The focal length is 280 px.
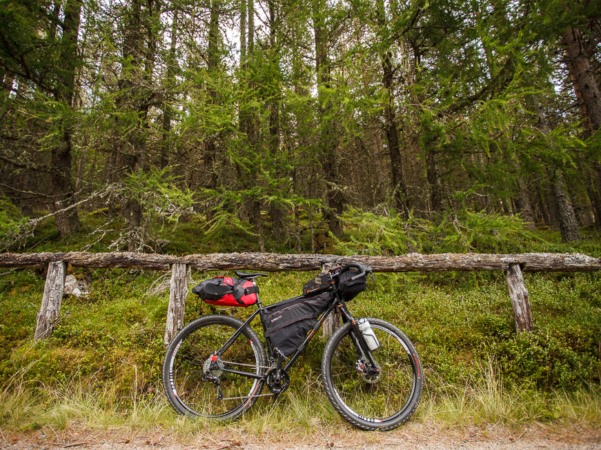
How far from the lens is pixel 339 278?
295 cm

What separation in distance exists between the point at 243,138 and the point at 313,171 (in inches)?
122

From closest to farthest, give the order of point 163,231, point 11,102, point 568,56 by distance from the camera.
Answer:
point 11,102, point 163,231, point 568,56

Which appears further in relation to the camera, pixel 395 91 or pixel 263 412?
pixel 395 91

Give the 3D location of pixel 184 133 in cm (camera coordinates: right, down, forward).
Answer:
(-269, -211, 625)

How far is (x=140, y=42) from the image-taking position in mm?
6848

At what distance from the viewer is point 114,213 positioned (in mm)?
10023

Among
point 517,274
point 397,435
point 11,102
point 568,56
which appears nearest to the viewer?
point 397,435

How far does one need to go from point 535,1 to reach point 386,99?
332cm

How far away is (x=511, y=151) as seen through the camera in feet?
19.0

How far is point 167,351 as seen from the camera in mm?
2795

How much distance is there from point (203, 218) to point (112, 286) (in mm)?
5833

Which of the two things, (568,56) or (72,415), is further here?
(568,56)

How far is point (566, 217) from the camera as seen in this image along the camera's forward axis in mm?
9753

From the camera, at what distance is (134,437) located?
8.12 ft

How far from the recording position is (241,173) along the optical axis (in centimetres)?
801

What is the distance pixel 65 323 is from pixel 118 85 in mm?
5899

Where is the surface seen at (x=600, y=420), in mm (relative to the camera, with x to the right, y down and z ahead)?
(2998, 1968, 2967)

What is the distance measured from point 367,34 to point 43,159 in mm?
11856

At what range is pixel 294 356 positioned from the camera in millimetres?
2836

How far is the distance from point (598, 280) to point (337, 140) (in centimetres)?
616

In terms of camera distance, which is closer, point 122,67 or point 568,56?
point 122,67

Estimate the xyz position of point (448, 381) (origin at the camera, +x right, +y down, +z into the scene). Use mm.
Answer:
(1708, 1828, 3347)
